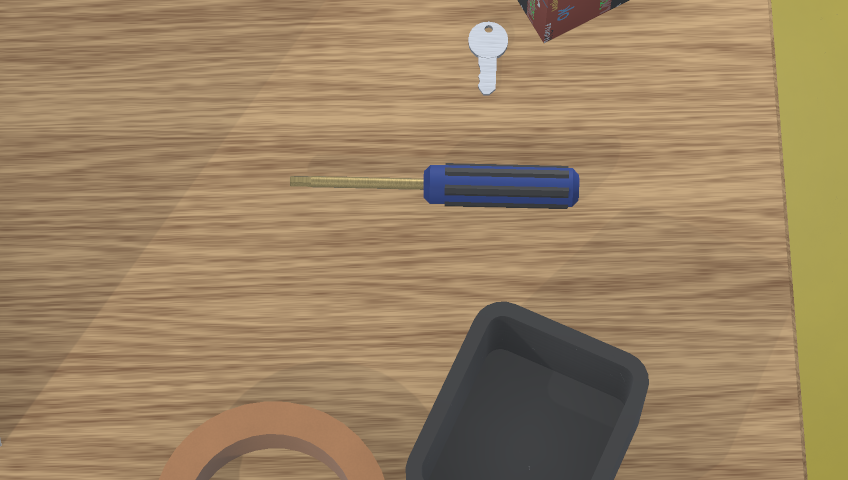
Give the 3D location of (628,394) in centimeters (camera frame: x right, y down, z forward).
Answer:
(9.2, 7.0, 118.0)

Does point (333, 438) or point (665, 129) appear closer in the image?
point (333, 438)

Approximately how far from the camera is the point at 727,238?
1231 millimetres

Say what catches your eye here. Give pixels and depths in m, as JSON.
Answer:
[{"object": "key", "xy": [487, 52], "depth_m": 1.261}]

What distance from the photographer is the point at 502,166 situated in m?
1.229

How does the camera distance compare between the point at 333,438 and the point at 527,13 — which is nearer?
the point at 333,438

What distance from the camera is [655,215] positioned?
4.053 ft

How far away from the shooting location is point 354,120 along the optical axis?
49.31 inches

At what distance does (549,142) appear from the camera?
1.248 meters

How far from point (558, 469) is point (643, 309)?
8.8 centimetres

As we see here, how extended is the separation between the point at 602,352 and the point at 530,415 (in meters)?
0.059

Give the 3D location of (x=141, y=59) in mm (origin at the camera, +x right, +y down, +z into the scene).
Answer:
(-136, -87, 1264)

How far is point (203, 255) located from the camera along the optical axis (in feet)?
4.032

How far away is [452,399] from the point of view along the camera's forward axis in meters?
1.151

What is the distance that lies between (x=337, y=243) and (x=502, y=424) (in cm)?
11.8

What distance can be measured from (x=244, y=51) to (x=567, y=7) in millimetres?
158

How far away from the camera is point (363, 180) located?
122.8cm
